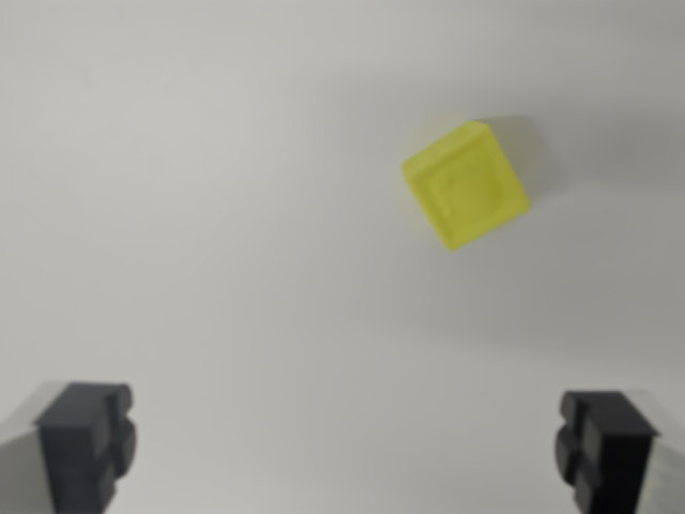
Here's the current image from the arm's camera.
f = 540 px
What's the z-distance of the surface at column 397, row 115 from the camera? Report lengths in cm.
35.3

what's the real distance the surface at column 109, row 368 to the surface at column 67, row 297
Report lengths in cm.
6.3

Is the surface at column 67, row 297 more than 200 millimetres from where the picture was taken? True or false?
true

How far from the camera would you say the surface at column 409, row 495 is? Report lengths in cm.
44.2

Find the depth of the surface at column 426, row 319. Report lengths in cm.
39.5

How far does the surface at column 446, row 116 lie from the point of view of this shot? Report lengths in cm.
35.2

